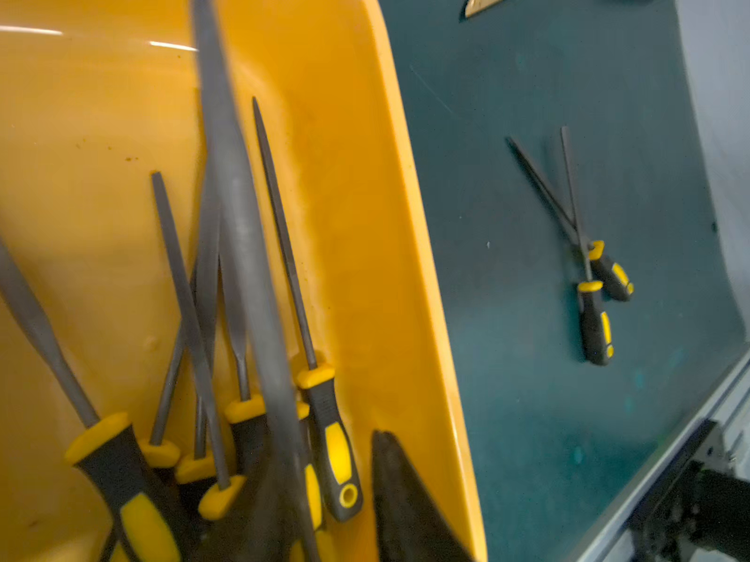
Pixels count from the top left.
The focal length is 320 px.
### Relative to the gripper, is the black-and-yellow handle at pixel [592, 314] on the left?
nope

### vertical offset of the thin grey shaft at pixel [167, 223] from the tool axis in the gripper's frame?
Looks like 5.1 cm up.

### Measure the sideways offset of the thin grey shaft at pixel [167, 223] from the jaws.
6.2 cm to the left, more or less.

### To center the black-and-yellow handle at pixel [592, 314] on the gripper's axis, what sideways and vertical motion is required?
Move 19.7 cm to the right and 4.6 cm down.

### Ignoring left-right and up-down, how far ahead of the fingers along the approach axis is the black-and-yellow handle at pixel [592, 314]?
Estimated 13.8 cm.

